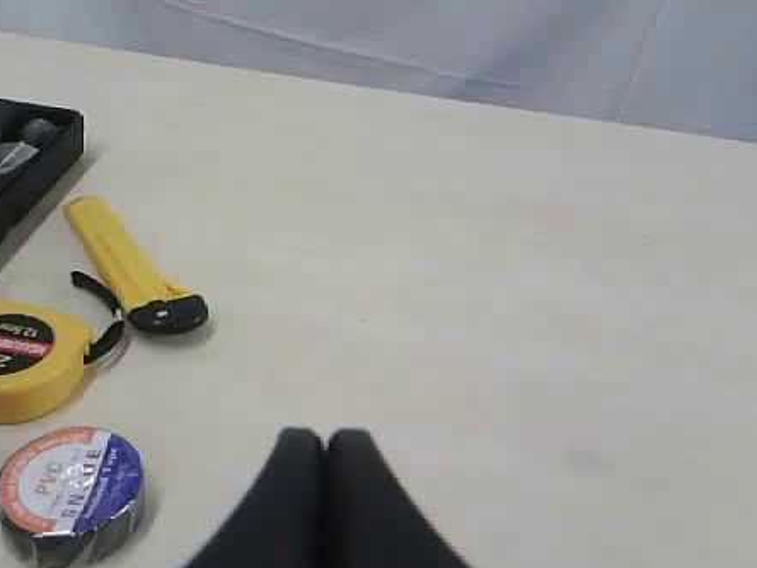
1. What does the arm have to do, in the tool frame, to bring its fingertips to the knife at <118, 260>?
9.2 centimetres left, 6.9 centimetres down, 31.2 centimetres forward
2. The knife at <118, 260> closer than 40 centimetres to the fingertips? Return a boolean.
True
